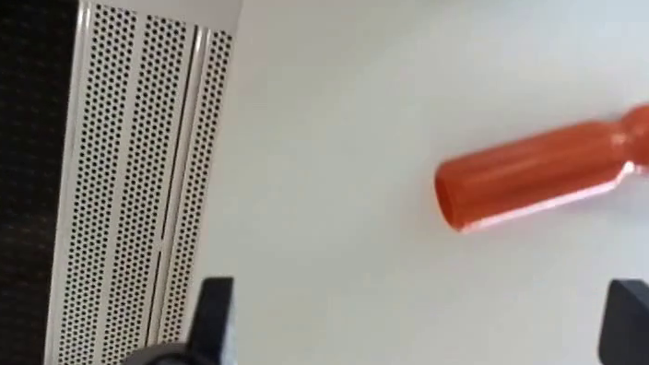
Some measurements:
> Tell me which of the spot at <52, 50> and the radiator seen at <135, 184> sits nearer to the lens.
I'd say the radiator seen at <135, 184>.
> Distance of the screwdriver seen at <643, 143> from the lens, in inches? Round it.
The screwdriver seen at <643, 143> sits about 10 in away.
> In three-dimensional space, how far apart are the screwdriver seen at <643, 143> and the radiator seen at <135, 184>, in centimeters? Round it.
Around 31 cm.
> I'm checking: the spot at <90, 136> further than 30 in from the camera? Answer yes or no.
no
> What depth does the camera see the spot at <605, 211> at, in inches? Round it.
The depth is 12 in.
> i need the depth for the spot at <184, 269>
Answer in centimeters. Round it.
I'd say 47 cm.
